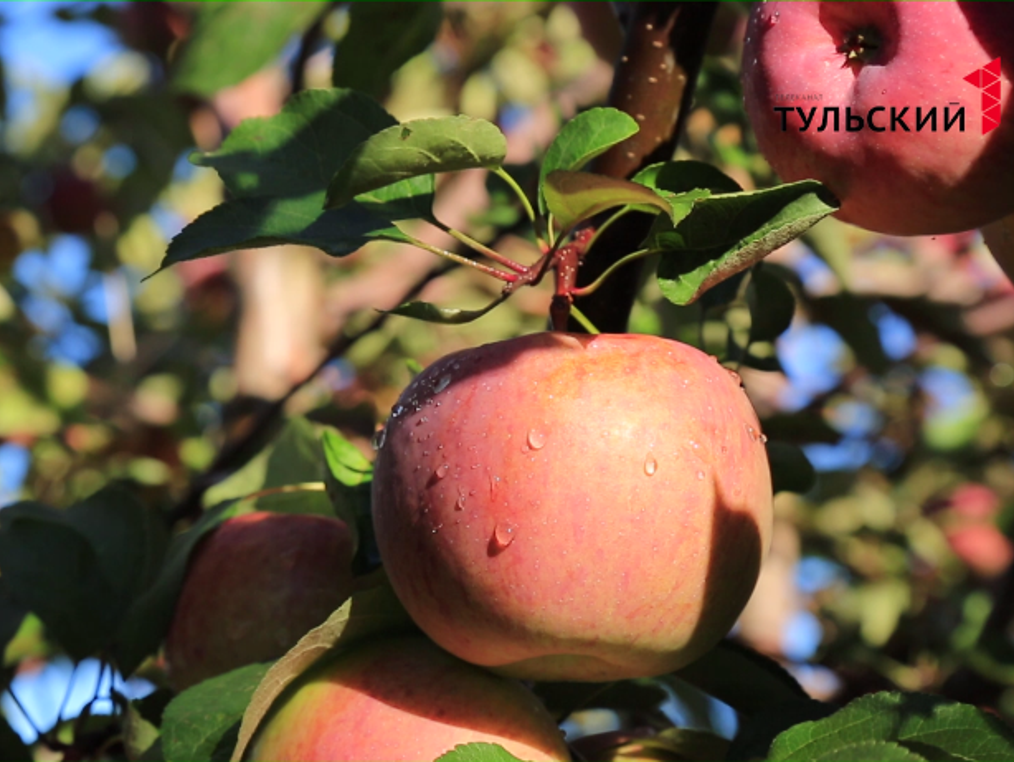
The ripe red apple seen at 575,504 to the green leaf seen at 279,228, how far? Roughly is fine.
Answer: roughly 8 cm
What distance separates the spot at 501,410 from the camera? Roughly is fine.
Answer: It's 34 cm away.
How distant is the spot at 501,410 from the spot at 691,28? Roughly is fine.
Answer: Just about 10 cm.
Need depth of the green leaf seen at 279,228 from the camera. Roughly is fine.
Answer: About 36 cm.
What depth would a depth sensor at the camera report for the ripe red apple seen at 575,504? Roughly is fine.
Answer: That's 33 cm.
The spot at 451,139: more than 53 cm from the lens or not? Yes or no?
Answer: no
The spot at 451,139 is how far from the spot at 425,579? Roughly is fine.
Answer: 8 cm
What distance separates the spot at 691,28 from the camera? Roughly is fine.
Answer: Estimated at 39 cm.
